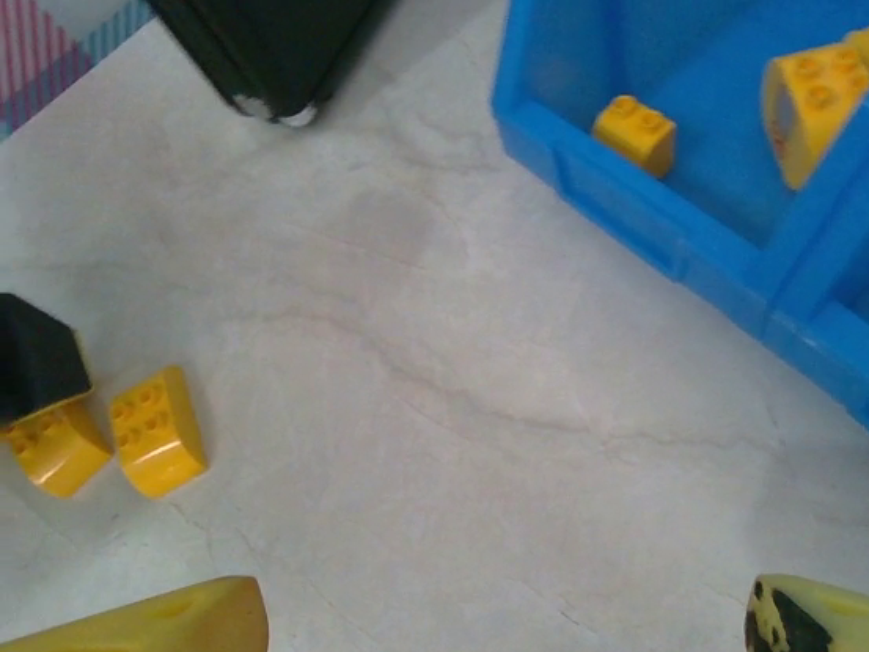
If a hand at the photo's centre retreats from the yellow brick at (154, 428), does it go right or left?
right
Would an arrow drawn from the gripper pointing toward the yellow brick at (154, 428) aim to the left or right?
left
